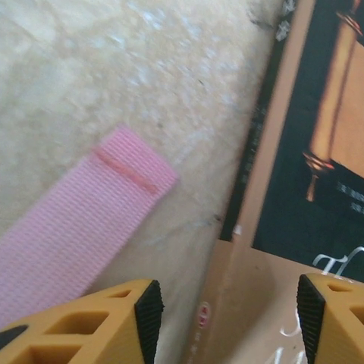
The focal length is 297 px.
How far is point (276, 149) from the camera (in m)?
0.107
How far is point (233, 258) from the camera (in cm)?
9.7
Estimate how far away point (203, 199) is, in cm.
10.7
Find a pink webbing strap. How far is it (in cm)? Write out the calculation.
Pixel: (68, 228)
Opposite edges: (33, 207), (98, 275)
Span in the image = √((98 - 33)² + (275 - 207)²) = 94 px
Real span ≈ 2.7 cm
Distance from the camera = focal length × real span / span in the image = 297 × 2.7 / 94 = 8.5 cm
